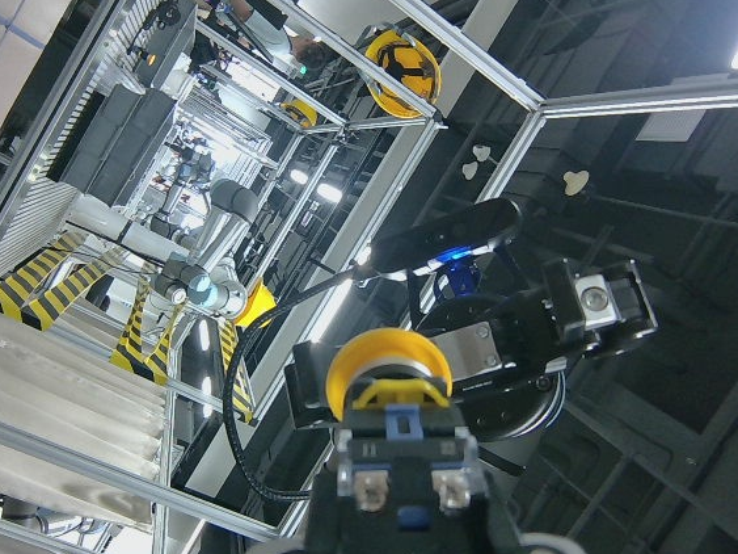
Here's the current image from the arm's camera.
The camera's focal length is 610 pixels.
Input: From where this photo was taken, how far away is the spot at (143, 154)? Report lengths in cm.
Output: Maybe 194 centimetres.
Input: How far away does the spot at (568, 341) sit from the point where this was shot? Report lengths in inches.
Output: 9 inches from the camera.
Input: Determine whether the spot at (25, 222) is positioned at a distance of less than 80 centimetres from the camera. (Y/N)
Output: N
